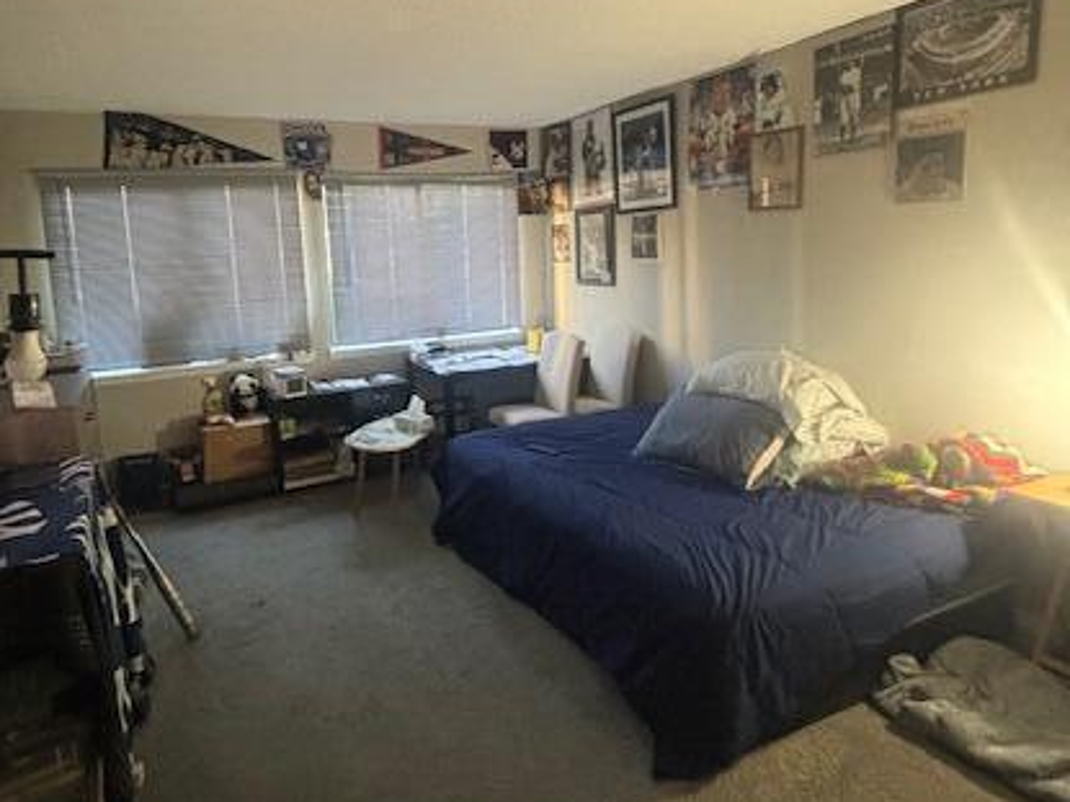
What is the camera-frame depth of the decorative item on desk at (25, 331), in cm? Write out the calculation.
Edges: (26, 289), (26, 384)
True span across the line of sight ~ 30.1 cm
Apparent span = 384 - 289 = 95 px
Focal length ~ 660 px
Distance = focal length * true span / apparent span = 660 * 30.1 / 95 = 209.1 cm
